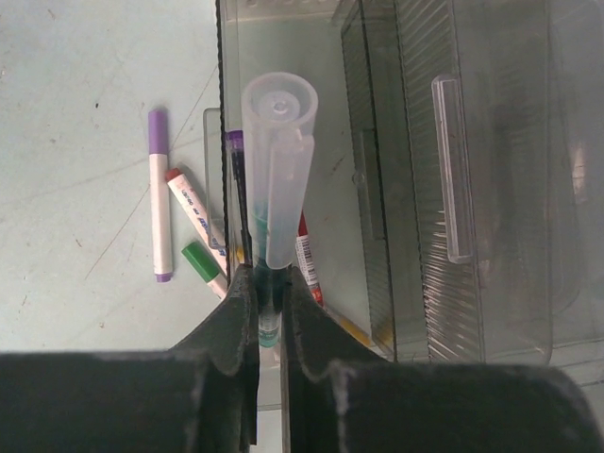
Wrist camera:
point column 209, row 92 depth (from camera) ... 11.6 in
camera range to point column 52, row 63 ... 11.0 in
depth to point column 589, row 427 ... 1.3 in
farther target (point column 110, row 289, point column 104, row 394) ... Point column 110, row 289
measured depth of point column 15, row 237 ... 11.0 in
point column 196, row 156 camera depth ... 11.6 in
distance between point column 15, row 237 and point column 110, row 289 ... 3.1 in
